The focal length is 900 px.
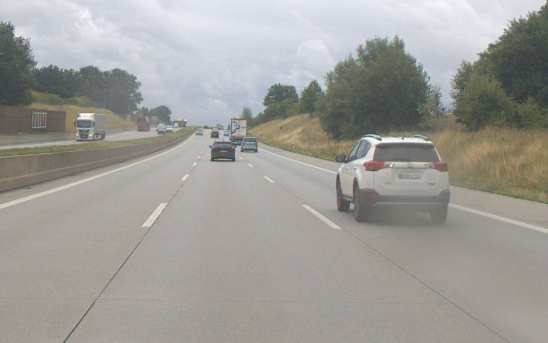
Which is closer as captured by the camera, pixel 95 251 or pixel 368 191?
pixel 95 251

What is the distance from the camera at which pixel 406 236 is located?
49.6ft

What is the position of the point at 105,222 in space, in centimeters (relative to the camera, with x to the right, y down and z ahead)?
(-314, 91, 1661)

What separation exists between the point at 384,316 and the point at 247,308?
4.20 feet

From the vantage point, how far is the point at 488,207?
22.4m

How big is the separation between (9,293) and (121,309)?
4.78 feet

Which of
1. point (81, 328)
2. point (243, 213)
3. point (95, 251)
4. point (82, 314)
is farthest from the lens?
point (243, 213)

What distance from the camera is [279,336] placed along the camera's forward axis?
724 centimetres

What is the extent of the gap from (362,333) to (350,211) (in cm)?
1184

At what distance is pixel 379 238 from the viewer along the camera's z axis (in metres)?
14.6

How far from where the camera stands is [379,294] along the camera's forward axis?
9310 millimetres

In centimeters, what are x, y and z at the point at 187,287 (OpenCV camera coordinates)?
(-92, 117, 954)

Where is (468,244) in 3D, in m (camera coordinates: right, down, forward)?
(3.02, 1.08, 14.05)

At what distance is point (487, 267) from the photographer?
1157 cm

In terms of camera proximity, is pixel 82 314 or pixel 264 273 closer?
pixel 82 314

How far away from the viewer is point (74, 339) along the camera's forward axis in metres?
6.97

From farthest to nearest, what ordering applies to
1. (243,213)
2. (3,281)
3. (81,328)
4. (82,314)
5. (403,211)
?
(243,213)
(403,211)
(3,281)
(82,314)
(81,328)

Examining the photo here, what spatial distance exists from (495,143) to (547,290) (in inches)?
1783

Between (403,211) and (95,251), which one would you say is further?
(403,211)

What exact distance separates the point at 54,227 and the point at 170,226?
2.04m

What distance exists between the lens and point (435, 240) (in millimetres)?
14688

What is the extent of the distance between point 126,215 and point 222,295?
955cm

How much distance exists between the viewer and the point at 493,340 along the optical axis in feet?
23.9
